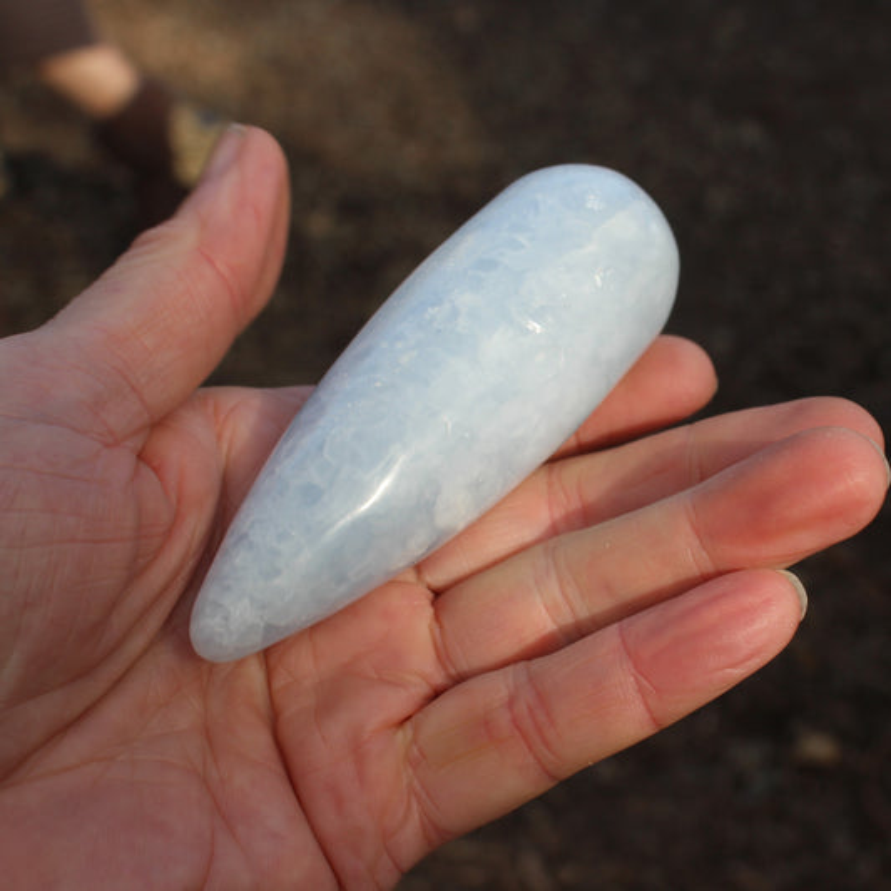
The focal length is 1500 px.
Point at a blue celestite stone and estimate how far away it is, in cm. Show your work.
Location: (445, 402)
Endpoints: (201, 652), (646, 194)
Size in pixels = √((646 - 201)² + (652 - 194)²) = 639 px
Actual size ≈ 11.0 cm
Distance from the camera = focal length × actual size / size in pixels = 1500 × 11.0 / 639 = 25.8 cm
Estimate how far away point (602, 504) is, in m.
0.274
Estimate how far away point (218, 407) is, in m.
0.289
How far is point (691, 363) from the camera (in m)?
0.291
